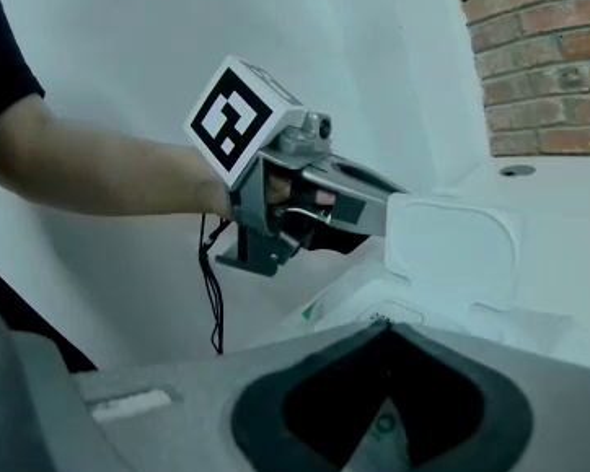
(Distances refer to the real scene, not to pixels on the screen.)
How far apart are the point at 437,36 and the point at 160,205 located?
0.495m

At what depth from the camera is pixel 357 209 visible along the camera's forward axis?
0.163m

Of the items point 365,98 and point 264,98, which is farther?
point 365,98

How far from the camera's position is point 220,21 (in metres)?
0.334

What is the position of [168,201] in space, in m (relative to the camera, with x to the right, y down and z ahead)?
(-0.108, -0.027, 0.214)

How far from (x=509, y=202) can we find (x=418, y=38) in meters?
0.317

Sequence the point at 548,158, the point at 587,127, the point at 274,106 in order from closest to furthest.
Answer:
the point at 274,106 → the point at 587,127 → the point at 548,158

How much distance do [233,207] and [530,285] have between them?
247mm

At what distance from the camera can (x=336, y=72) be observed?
1.375ft

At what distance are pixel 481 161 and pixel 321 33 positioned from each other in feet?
1.421

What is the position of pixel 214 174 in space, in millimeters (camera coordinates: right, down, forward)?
(-65, -47, 201)

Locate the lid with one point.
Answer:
(455, 256)

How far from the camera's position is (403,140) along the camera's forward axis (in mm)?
401

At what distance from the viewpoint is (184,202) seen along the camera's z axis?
0.214m

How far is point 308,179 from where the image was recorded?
16.1cm

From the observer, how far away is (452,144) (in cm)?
37.2

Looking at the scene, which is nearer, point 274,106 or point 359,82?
point 274,106

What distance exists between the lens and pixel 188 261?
1.334ft
